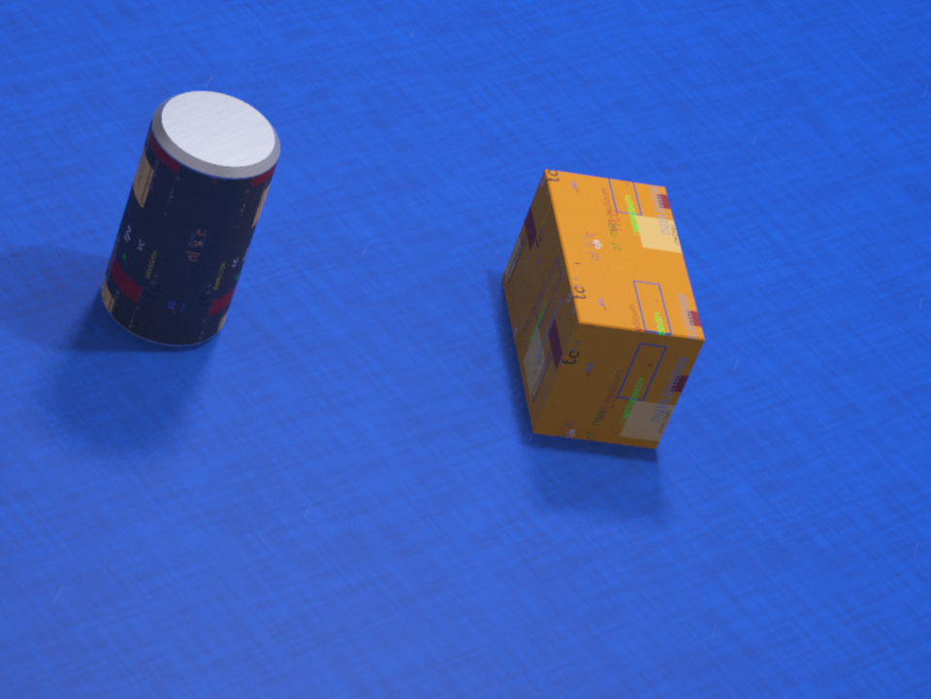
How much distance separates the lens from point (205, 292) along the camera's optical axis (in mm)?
1812

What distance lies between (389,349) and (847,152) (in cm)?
39.2

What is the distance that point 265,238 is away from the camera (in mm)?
1924

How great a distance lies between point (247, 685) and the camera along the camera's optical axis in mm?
1675

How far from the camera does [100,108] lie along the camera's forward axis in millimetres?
1967

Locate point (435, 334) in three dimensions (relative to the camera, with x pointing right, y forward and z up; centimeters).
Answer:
(-1.6, 190.6, 0.8)

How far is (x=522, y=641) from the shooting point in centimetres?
175.1

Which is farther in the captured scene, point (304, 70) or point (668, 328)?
point (304, 70)

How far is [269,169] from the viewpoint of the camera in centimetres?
177.5

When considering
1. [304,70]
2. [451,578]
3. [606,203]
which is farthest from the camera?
[304,70]

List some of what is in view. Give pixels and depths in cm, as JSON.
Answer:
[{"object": "can", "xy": [189, 217], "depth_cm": 177.6}]

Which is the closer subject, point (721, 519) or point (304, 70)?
point (721, 519)

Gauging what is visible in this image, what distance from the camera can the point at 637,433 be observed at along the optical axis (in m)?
1.878

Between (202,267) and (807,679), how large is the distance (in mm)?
367

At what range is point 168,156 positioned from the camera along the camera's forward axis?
1.762m

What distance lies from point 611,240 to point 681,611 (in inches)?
8.12

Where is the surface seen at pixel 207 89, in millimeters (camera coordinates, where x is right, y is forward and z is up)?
(-145, 2007, 146)

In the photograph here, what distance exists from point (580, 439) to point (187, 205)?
0.254 metres
